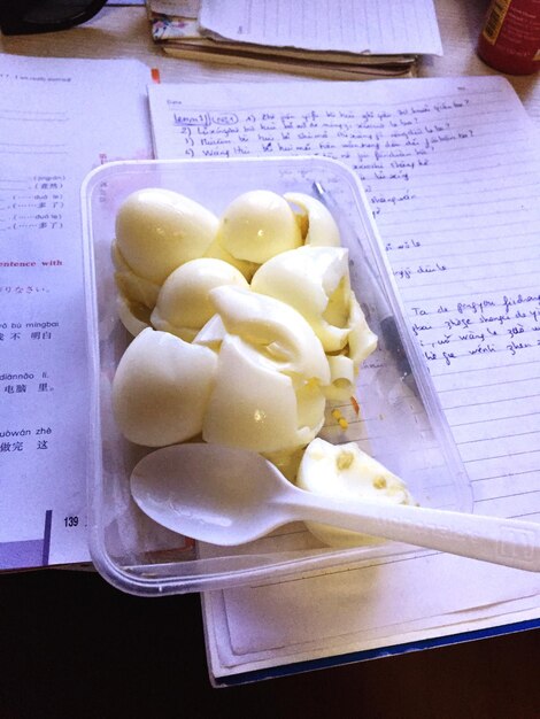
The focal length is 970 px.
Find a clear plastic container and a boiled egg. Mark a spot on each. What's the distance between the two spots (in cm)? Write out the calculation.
Clear plastic container: pixel (378, 394), depth ≈ 35.3 cm
Boiled egg: pixel (264, 376), depth ≈ 30.5 cm
Gap across the image ≈ 4.2 cm
Depth gap = 35.3 − 30.5 = 4.8 cm
Distance = √(gap across the image² + depth gap²) = √(4.2² + 4.8²) = 6.4 cm
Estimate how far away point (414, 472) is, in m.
0.33
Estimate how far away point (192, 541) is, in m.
0.32
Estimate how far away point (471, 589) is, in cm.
32.6
